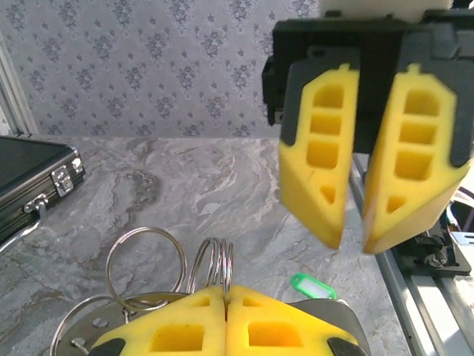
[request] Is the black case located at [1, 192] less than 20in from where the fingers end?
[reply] yes
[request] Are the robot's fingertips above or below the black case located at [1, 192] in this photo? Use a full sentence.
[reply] The robot's fingertips appear below the black case located at [1, 192] in the photo.
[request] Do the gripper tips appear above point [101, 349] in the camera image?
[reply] Yes.
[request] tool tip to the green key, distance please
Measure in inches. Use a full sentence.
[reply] From the end effector fingertips to the green key it is 10.6in.
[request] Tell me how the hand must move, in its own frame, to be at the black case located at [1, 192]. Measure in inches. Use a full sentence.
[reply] The hand-frame displacement from the fingertips to the black case located at [1, 192] is 10.7in to the left, 4.2in down and 11.0in forward.
